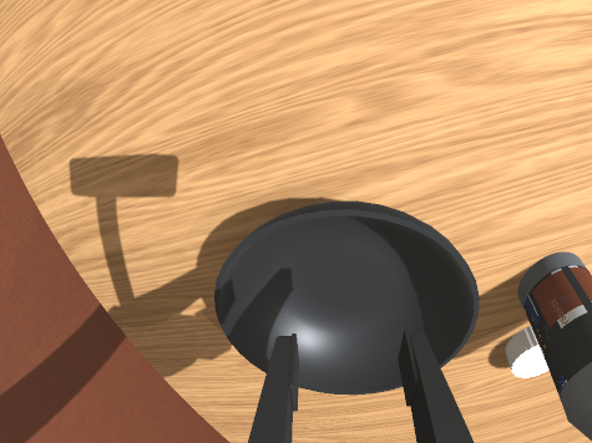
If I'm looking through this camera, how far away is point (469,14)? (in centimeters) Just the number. 14.1
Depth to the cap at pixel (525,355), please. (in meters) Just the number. 0.228
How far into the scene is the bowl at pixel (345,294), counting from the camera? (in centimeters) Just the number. 23.6
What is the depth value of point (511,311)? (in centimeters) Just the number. 23.2
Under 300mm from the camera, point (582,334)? Yes
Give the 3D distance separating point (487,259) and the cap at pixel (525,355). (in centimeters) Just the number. 9.5
